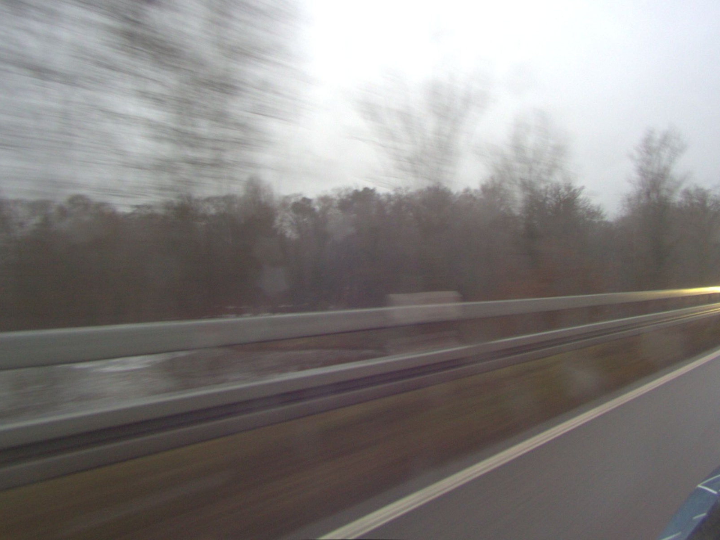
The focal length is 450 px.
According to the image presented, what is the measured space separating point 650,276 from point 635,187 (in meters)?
6.47

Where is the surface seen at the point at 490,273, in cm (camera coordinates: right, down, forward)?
(423, 10, 1457)

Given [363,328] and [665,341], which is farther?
[363,328]

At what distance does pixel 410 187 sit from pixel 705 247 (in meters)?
28.4

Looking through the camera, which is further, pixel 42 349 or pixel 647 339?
pixel 647 339

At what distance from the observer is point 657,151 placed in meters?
20.4

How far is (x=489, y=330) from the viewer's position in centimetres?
1326

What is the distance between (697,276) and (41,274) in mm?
32609

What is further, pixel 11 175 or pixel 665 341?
pixel 665 341

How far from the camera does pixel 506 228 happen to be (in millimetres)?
15071

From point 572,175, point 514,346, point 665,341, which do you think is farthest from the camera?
point 572,175

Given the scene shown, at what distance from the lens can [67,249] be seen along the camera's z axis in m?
5.93

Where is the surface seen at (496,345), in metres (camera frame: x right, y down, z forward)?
(3.50, 1.88, 11.59)

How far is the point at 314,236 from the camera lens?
67.1 meters

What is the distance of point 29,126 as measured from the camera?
5635 mm

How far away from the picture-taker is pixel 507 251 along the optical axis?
12823 mm

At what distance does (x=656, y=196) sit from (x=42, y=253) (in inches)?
941

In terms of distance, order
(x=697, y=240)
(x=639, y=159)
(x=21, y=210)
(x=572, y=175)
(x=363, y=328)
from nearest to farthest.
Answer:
(x=21, y=210)
(x=572, y=175)
(x=639, y=159)
(x=697, y=240)
(x=363, y=328)

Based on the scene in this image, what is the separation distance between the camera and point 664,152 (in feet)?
67.5

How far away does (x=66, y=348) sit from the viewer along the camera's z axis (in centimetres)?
595

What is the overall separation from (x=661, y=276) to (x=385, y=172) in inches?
595

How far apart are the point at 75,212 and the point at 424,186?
30.8 ft

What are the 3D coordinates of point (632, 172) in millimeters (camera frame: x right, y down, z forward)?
(15420, -5318, 25450)
